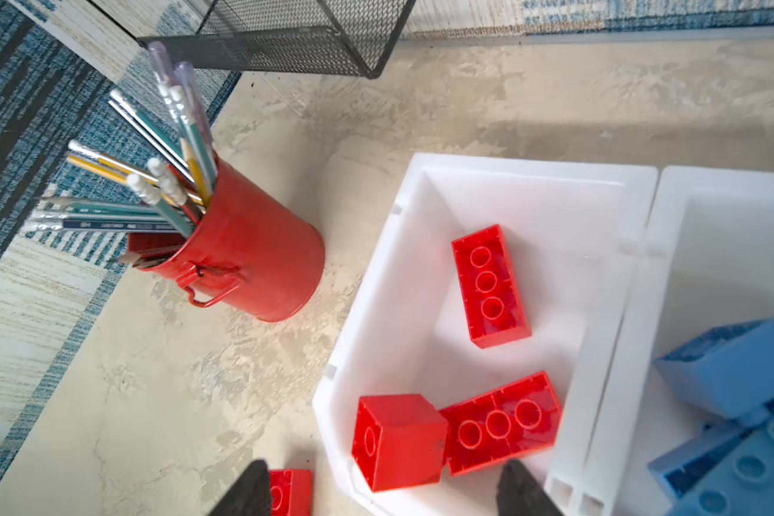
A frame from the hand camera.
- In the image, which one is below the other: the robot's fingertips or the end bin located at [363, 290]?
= The robot's fingertips
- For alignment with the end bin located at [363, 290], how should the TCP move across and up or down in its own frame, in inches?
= 0.4 to the left / 0.8 down
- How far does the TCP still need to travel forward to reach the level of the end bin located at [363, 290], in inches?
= 4.8
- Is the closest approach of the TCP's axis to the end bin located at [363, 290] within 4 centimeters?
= Yes
